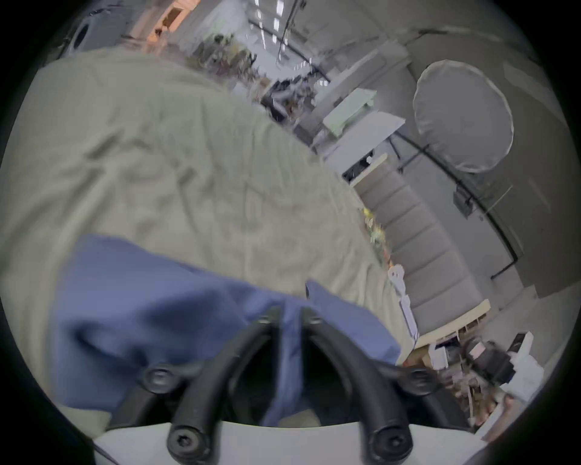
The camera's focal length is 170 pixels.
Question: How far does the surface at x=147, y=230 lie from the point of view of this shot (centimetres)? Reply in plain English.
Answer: Estimated at 13.2 cm.

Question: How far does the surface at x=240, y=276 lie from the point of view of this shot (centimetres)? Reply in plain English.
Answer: Estimated at 19.0 cm.

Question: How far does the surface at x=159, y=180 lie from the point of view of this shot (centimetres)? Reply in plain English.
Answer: Estimated at 16.9 cm.

